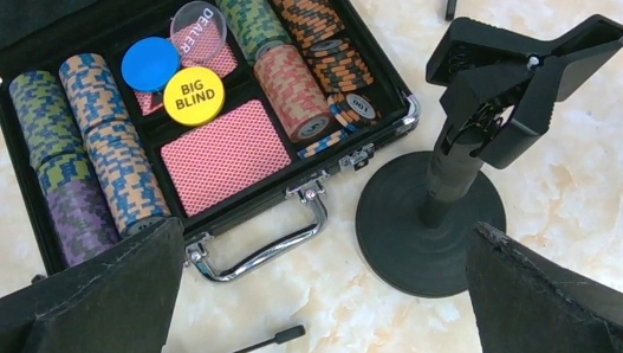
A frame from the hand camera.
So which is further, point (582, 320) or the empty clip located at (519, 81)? The farther one is the empty clip located at (519, 81).
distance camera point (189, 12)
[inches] That's 17.0 in.
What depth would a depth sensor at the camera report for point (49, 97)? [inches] It's about 16.3 in away.
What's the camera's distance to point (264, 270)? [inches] About 15.4 in from the camera.
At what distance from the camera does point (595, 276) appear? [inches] 14.2 in from the camera.
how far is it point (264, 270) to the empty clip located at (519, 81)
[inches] About 10.4 in, straight-line.
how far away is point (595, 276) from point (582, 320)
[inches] approx 12.8 in
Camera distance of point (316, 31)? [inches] Roughly 15.8 in from the viewpoint.
